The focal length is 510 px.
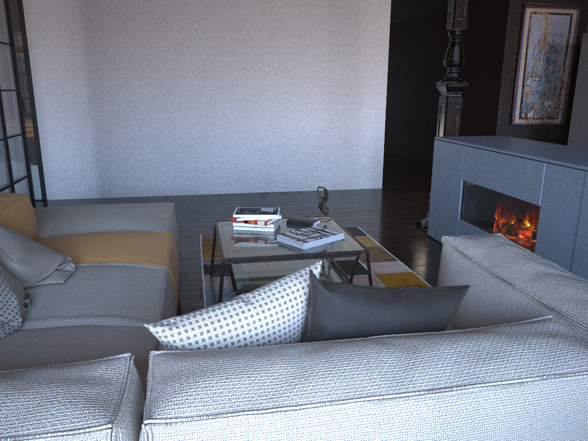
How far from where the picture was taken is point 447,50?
4222mm

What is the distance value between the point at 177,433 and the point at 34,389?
11.7 inches

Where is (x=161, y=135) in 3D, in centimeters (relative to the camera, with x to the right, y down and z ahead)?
(-150, -100, 576)

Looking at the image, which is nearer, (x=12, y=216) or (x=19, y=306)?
(x=19, y=306)

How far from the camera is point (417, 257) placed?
3796 mm

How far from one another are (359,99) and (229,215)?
2.27 m

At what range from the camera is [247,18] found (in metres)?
5.62

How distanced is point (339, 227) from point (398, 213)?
7.19 feet

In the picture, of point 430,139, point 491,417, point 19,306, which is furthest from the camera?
point 430,139

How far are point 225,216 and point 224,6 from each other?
2.36 meters

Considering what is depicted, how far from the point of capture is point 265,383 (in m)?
1.00

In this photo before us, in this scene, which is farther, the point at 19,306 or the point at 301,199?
the point at 301,199

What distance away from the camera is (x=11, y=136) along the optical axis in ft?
13.9

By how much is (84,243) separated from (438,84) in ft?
10.3

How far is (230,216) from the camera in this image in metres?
5.00

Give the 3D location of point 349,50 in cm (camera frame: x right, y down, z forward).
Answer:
(64, -202, 592)

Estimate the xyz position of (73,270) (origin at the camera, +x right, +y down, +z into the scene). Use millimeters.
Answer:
(-978, 205, 2256)

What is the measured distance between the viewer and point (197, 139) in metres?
5.84

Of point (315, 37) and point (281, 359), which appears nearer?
point (281, 359)

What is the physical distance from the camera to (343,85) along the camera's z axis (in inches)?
237

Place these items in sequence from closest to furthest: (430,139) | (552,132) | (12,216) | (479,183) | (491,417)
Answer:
(491,417), (12,216), (479,183), (552,132), (430,139)

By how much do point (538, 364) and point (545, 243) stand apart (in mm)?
2011

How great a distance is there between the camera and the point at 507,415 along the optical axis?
3.39 feet
